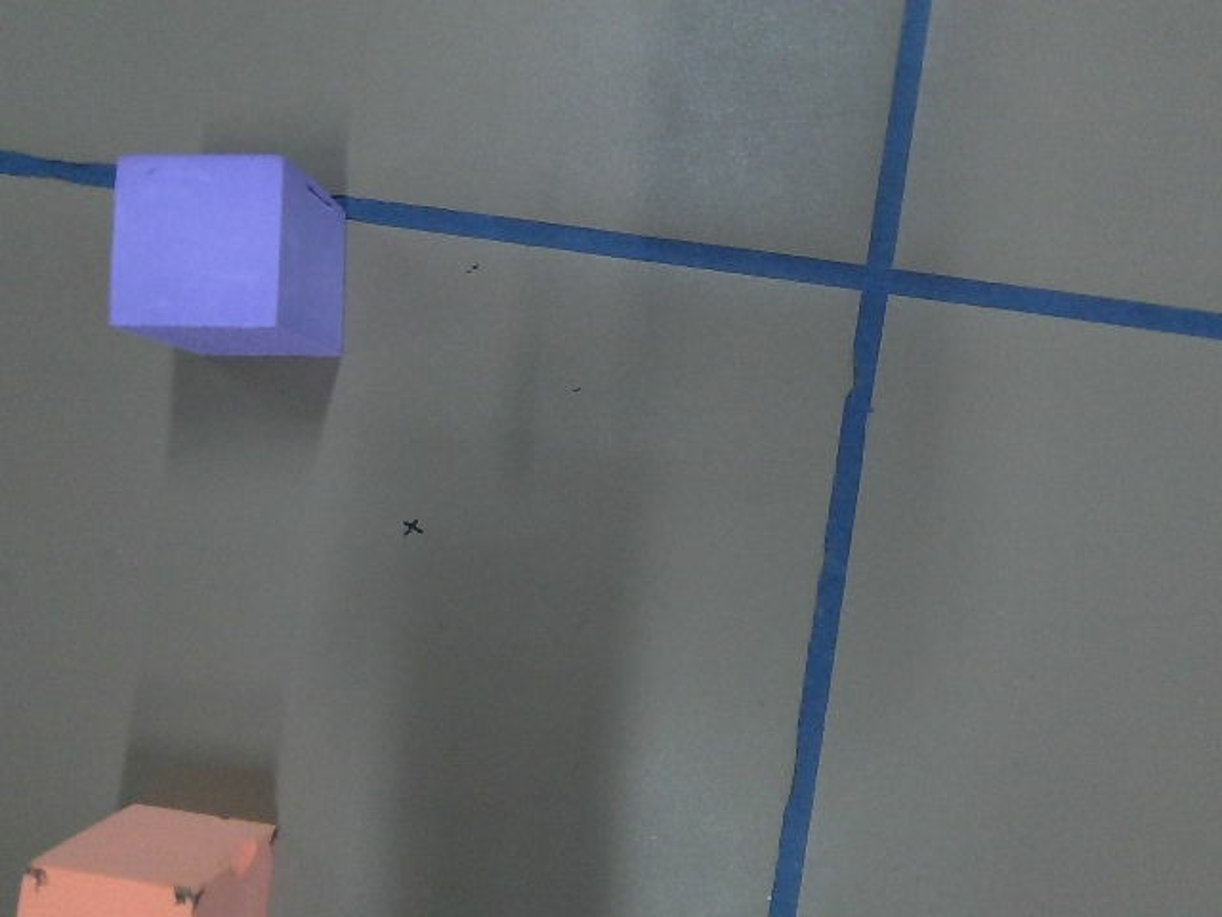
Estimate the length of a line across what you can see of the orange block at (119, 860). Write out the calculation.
Real size ~ 7.9 cm
Opposite edges: (35, 860), (272, 860)
Apparent size = 272 - 35 = 237 px
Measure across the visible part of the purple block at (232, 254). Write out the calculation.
Real size ~ 7.9 cm
Opposite edges: (113, 252), (343, 256)
Apparent size = sqrt((343 - 113)**2 + (256 - 252)**2) = 230 px
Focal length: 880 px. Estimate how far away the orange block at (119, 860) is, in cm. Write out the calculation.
Depth = focal length * real size / apparent size = 880 * 7.9 / 237 = 29.3 cm
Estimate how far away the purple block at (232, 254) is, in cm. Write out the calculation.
Depth = focal length * real size / apparent size = 880 * 7.9 / 230 = 30.2 cm
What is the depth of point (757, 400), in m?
0.34
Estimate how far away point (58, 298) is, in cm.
36.2
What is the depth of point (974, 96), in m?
0.34
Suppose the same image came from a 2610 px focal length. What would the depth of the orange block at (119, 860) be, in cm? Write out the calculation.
Depth = focal length * real size / apparent size = 2610 * 7.9 / 237 = 87.0 cm
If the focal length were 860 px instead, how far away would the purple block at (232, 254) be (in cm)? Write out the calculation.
Depth = focal length * real size / apparent size = 860 * 7.9 / 230 = 29.5 cm
